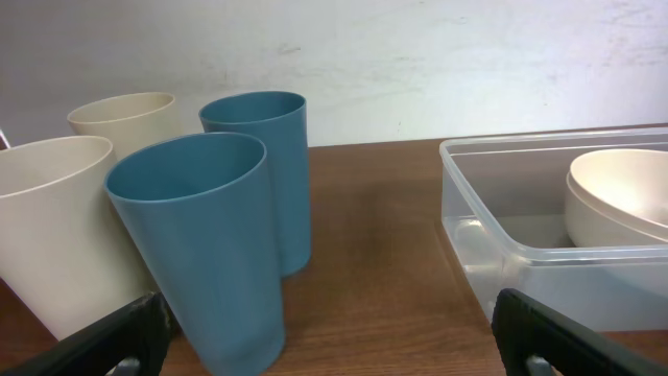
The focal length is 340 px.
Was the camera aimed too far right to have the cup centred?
Yes.

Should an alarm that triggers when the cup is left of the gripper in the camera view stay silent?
No.

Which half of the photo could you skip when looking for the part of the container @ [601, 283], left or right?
Left.

